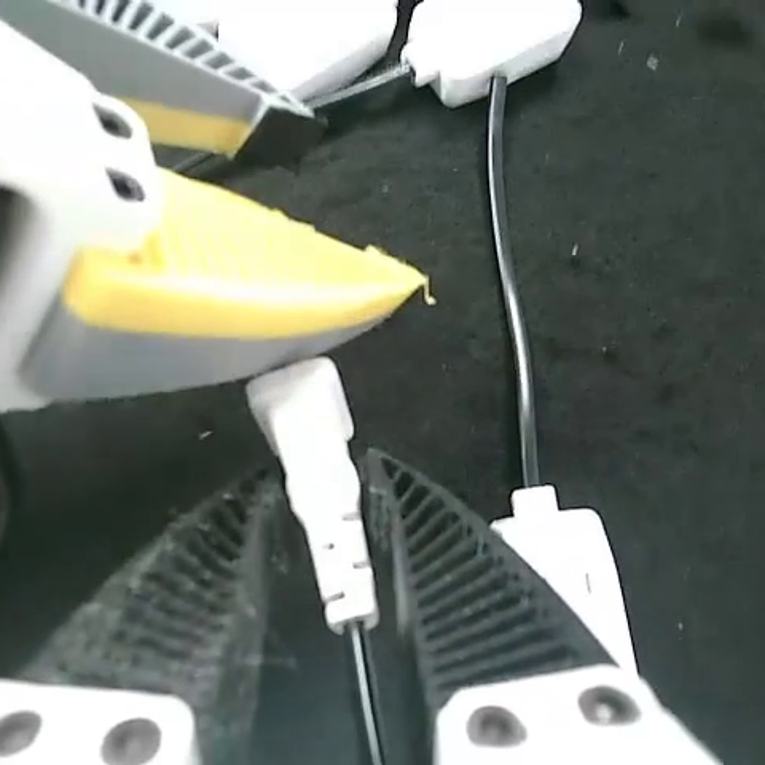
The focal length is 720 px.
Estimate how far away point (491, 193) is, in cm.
22.7
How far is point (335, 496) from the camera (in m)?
0.11
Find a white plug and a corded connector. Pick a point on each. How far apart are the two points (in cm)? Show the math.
White plug: pixel (563, 542), depth ≈ 17.5 cm
Corded connector: pixel (464, 40), depth ≈ 21.5 cm
Offset across the image ≈ 14.1 cm
Depth offset = 21.5 - 17.5 = 4.0 cm
Distance = √(offset across the image² + depth offset²) = √(14.1² + 4.0²) = 14.7 cm
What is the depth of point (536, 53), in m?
0.23
